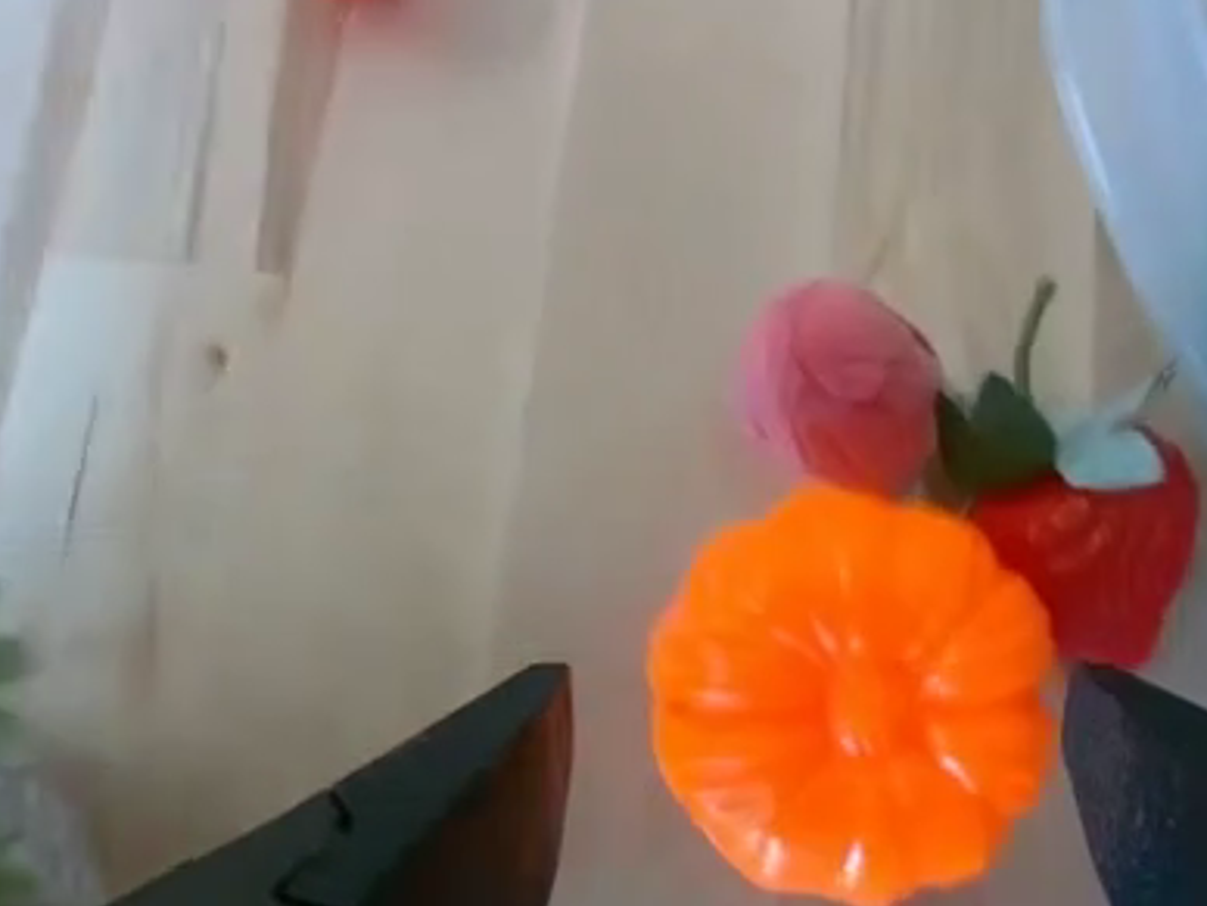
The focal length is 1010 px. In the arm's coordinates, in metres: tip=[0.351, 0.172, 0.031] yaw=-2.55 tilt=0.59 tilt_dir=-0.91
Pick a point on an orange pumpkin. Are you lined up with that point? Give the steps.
Orange pumpkin: pixel (853, 695)
Spot straight below the gripper: (838, 723)
Offset right in the picture ~ 0.002 m
Offset up in the picture ~ 0.003 m
Picture right, in the arm's axes = (cos(yaw), sin(yaw)) = (cos(-2.55), sin(-2.55)) = (-0.830, -0.558)
Picture up, in the arm's axes = (-sin(yaw), cos(yaw)) = (0.558, -0.830)
Move = offset right * picture right + offset up * picture up = 0.002 * (-0.830, -0.558) + 0.003 * (0.558, -0.830) = (0.000, -0.004) m
New position = tip + move = (0.351, 0.172) + (0.000, -0.004) = (0.351, 0.168) m
Distance to move = sqrt(0.000**2 + (-0.004)**2) = 0.004 m
Lined up (within 0.02 m)? 0.004 < 0.02, so yes
